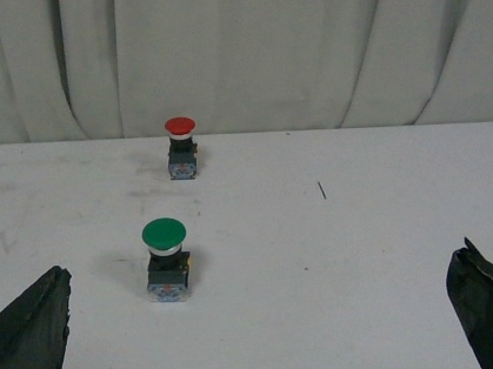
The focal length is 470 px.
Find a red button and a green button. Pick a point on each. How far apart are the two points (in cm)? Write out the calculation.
Red button: at (180, 125), depth ≈ 58.1 cm
Green button: at (164, 233), depth ≈ 40.4 cm
Difference in the image plane ≈ 10.8 cm
Depth difference = 58.1 - 40.4 = 17.7 cm
Total distance = sqrt(difference in the image plane^2 + depth difference^2) = sqrt(10.8^2 + 17.7^2) = 20.7 cm
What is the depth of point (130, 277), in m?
0.461
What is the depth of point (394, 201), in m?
0.557
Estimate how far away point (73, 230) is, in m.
0.527
